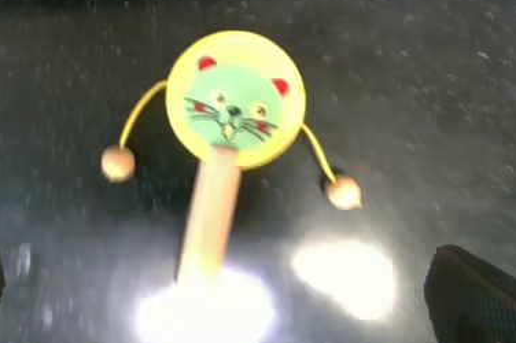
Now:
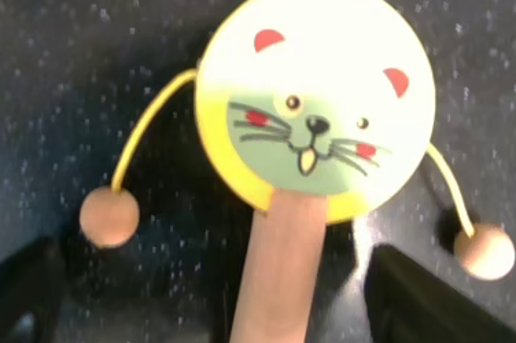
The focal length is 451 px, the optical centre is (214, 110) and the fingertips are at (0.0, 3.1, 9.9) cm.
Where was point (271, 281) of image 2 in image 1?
[203, 194]
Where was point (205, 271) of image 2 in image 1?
[173, 199]
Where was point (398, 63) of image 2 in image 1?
[282, 76]
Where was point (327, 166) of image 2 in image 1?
[240, 135]
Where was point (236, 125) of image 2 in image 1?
[187, 110]
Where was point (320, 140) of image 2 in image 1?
[235, 119]
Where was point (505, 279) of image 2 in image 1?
[357, 210]
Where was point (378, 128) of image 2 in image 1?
[269, 113]
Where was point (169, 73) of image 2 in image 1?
[152, 82]
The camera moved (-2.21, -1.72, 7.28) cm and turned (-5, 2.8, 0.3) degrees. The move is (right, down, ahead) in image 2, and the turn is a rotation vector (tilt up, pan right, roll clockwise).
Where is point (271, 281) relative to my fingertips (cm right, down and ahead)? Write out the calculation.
Same point in image 1: (203, 194)
Lens distortion: small
Corrected for the turn = (203, 194) rotated by (5, -2.8, -0.3) degrees = (181, 154)
Shift in y = 154 − 281 = -127 px
Pixels from centre = 154 − 110 = 44 px
Depth = (focal length × move down − pixels from centre × move ahead) ÷ shift = (451 × (-1.72) − 44 × 7.28) ÷ (-127) = (-775.72 − 320.32) ÷ (-127) = -1096.04 ÷ (-127) = 8.6 cm
Right of the camera = (x − centre x) × depth ÷ focal length = (271 − 214) × 8.6 ÷ 451 = 1.1 cm
Down from the camera = (y − centre y) × depth ÷ focal length = (281 − 110) × 8.6 ÷ 451 = 3.3 cm
Offset = (right, down, depth) − fingertips = (1.1, 3.3, 8.6) − (0.0, 3.1, 9.9) = (1.1, 0.2, -1.3) cm
Between the fingers? yes
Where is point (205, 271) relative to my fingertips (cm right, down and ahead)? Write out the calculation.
Same point in image 1: (173, 199)
Lens distortion: small
Corrected for the turn = (173, 199) rotated by (5, -2.8, -0.3) degrees = (152, 159)
Shift in y = 159 − 271 = -112 px
Pixels from centre = 159 − 110 = 49 px
Depth = (focal length × move down − pixels from centre × move ahead) ÷ shift = (451 × (-1.72) − 49 × 7.28) ÷ (-112) = (-775.72 − 356.72) ÷ (-112) = -1132.44 ÷ (-112) = 10.1 cm
Right of the camera = (x − centre x) × depth ÷ focal length = (205 − 214) × 10.1 ÷ 451 = -0.2 cm
Down from the camera = (y − centre y) × depth ÷ focal length = (271 − 110) × 10.1 ÷ 451 = 3.6 cm
Offset = (right, down, depth) − fingertips = (-0.2, 3.6, 10.1) − (0.0, 3.1, 9.9) = (-0.2, 0.5, 0.2) cm
Between the fingers? yes
